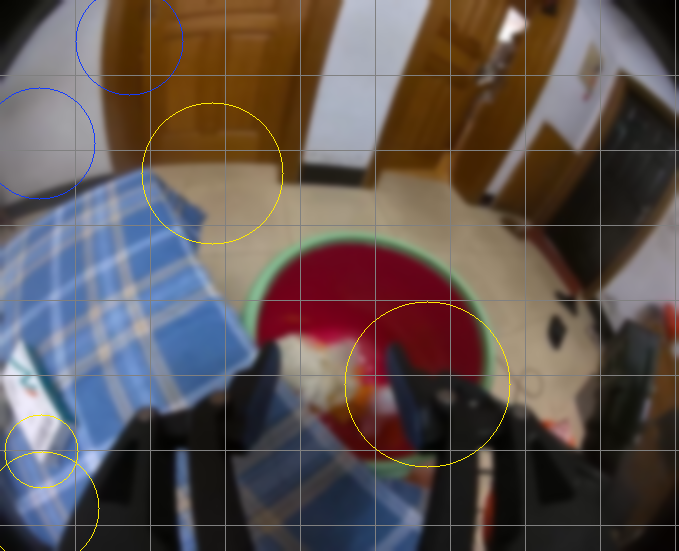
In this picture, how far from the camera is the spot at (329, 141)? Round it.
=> 111 centimetres
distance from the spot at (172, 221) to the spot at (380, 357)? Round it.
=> 38 centimetres
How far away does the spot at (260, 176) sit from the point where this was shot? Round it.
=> 124 centimetres
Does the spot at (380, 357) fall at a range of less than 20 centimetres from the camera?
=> Nope
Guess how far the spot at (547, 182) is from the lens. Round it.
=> 158 centimetres
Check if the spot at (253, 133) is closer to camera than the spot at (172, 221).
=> Nope
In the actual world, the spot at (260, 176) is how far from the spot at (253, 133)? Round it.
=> 25 centimetres
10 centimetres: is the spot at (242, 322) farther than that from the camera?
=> Yep
